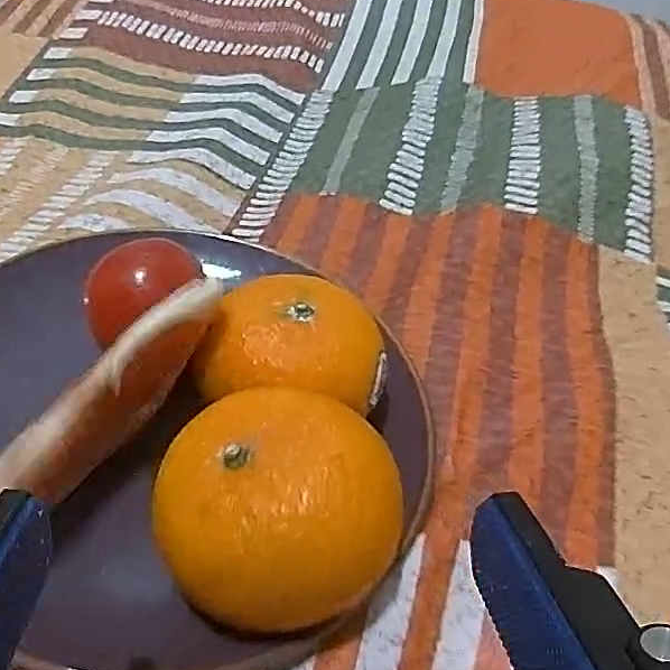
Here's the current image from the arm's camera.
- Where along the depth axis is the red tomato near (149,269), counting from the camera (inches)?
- 9.5in.
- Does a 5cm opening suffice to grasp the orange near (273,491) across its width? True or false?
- False.
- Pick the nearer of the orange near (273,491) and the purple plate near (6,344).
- The orange.
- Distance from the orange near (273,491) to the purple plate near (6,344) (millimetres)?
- 144mm.
